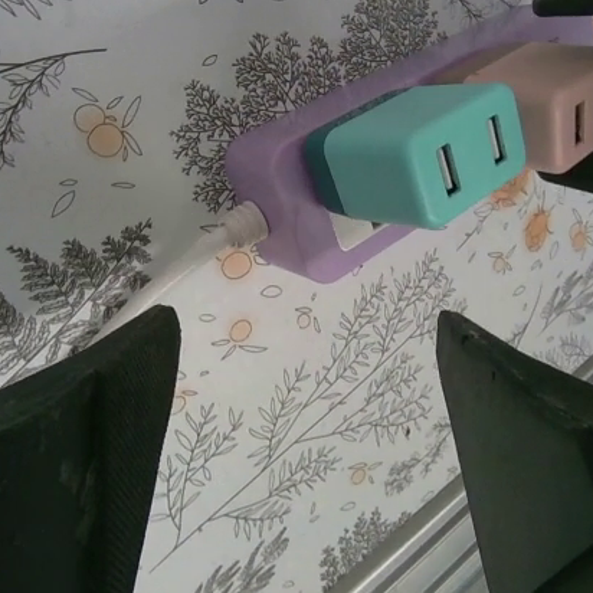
Relative to the gripper, how far over to the left or right is the pink plug seen at 559,102?
Answer:
2.6 inches right.
Relative to the gripper, how far over to the left or right is the purple power strip seen at 278,184?
Answer:
0.3 inches left.
Relative to the gripper, how far over to the left or right is the teal plug seen at 416,163?
Answer:
1.0 inches right.
Distance the end effector must still advance to draw level with the teal plug seen at 416,163?
Answer:
0.6 inches.
How much farther forward along the gripper's axis is the purple power strip seen at 278,184 than the fingertips?
Answer:
1.5 inches.
The pink plug seen at 559,102 is how far from the camera?
Answer:
5.8 inches.
